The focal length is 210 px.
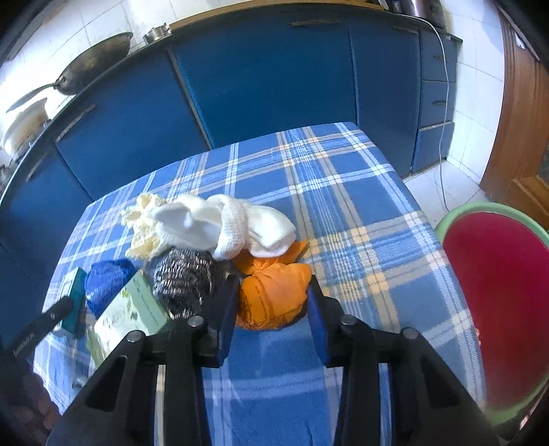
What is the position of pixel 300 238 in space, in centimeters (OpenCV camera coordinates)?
(2.1, 0.9, 15.5)

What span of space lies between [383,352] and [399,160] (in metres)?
0.976

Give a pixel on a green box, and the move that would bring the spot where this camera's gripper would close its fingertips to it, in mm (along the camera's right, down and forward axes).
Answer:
(130,316), offset (-100, 26, -15)

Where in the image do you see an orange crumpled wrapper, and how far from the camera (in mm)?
(271, 292), 110 mm

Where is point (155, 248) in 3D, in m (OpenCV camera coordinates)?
(-0.101, 0.019, 0.162)

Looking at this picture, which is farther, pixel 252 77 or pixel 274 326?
pixel 252 77

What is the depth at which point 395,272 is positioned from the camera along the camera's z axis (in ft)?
0.387

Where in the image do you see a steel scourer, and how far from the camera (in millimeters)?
(182,278), 112 millimeters

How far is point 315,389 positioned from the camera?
0.087 metres

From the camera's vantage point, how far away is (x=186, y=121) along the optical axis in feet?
1.423

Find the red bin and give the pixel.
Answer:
(498, 309)

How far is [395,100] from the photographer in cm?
57.2

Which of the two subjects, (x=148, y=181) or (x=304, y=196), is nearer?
(x=304, y=196)

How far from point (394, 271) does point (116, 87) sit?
1.903 ft

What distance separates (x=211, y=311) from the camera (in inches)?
3.34

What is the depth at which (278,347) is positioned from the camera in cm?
10.9

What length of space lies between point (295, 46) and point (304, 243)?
513mm

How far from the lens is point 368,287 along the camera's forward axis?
0.386 ft

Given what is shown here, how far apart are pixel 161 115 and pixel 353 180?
0.456 m

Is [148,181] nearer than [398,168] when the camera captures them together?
Yes

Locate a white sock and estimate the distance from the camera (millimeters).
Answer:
(223, 223), 116 millimeters

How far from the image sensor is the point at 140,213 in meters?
0.173
